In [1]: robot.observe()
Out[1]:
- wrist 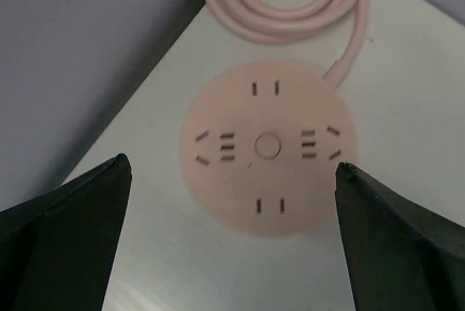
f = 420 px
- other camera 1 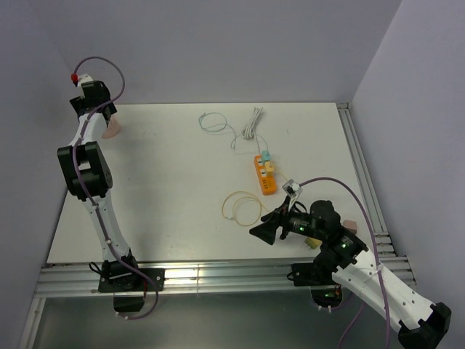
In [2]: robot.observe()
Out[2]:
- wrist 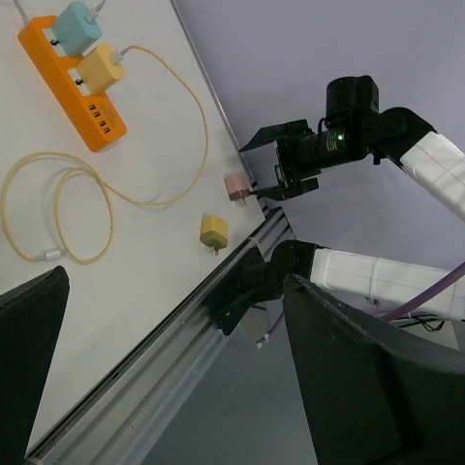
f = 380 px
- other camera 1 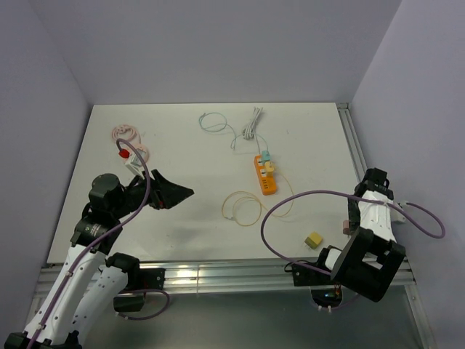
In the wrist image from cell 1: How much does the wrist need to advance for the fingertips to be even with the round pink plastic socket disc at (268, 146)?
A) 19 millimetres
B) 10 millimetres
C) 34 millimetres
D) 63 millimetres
D) 63 millimetres
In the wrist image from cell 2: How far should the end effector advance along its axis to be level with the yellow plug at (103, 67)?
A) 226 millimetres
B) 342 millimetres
B) 342 millimetres
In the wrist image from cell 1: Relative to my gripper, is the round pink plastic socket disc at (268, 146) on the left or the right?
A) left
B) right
B) right
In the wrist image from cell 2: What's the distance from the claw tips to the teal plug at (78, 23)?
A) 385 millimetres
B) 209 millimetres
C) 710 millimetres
A) 385 millimetres
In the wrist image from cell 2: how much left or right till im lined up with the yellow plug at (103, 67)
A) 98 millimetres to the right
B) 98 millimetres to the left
B) 98 millimetres to the left
